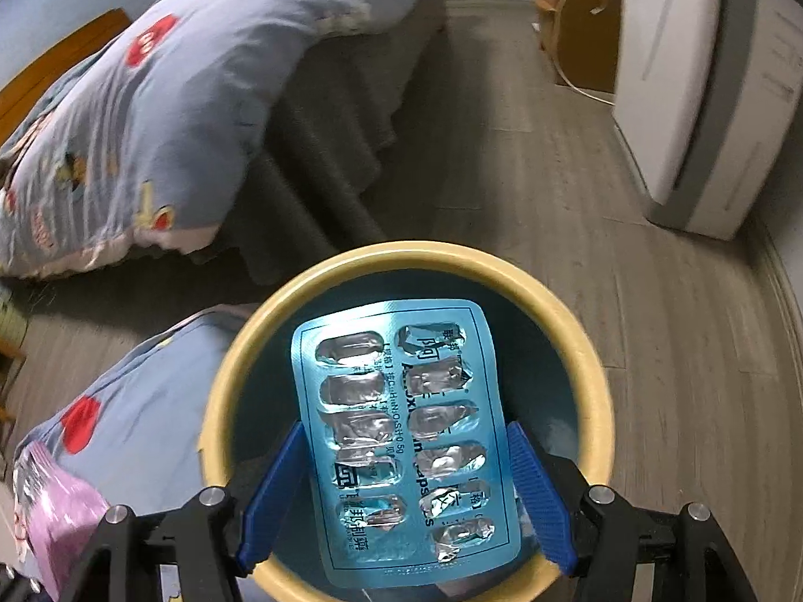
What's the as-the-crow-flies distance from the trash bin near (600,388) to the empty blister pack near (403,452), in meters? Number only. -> 0.132
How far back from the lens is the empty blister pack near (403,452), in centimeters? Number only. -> 10.5
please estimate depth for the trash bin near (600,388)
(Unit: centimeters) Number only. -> 17.8
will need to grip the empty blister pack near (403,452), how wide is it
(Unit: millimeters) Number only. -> 63
